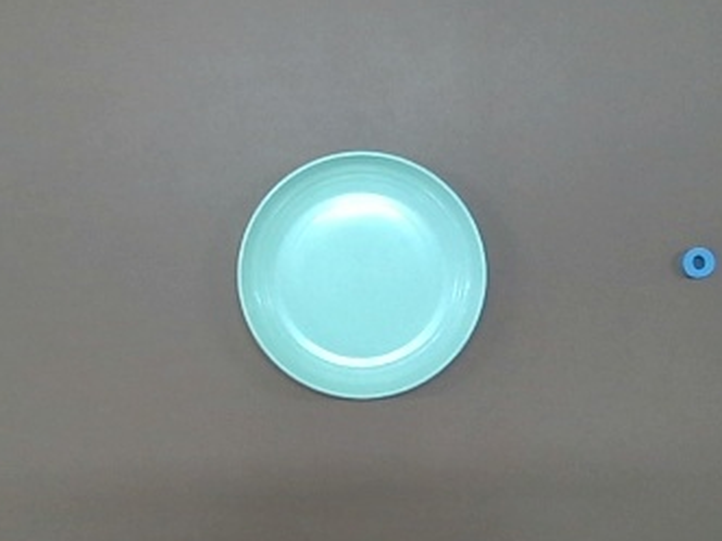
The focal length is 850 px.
Prompt: How much distance lies between the spot at [714, 192] and the spot at [629, 133], point to point?
[A] 5.6 cm
[B] 8.3 cm
Response: B

Prompt: Work out how far the spot at [623, 157] is from the camera's viewpoint.
[A] 400.5 cm
[B] 125.6 cm
[C] 224.3 cm
[D] 70.4 cm
Response: D

Prompt: What's the depth to the spot at [629, 133]?
[A] 305.3 cm
[B] 70.3 cm
[C] 146.5 cm
[D] 636.2 cm
Response: B

Prompt: How far does the camera sit from the spot at [307, 318]?
[A] 15.8 cm
[B] 7.5 cm
[C] 33.1 cm
[D] 69.2 cm
Response: D

Prompt: Depth reading at the spot at [442, 279]?
[A] 69.3 cm
[B] 101.7 cm
[C] 218.8 cm
[D] 149.1 cm
Response: A

Prompt: depth from camera for the spot at [714, 192]
[A] 145.3 cm
[B] 298.9 cm
[C] 70.7 cm
Response: C

Prompt: Find the distance between the spot at [501, 248] and the camera.
[A] 70.3 cm
[B] 122.6 cm
Response: A

